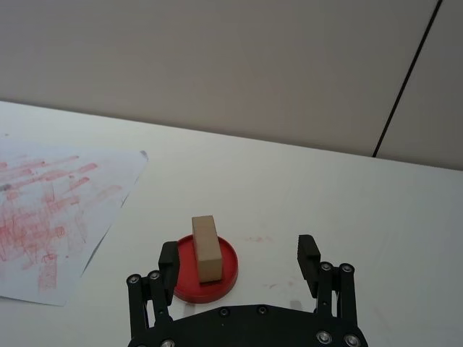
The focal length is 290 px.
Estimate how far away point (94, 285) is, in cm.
24.0
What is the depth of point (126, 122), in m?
0.408
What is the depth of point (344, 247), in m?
0.290
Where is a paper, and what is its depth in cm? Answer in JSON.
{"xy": [43, 217], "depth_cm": 28.2}
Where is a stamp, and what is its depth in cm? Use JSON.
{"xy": [206, 249], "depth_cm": 22.6}
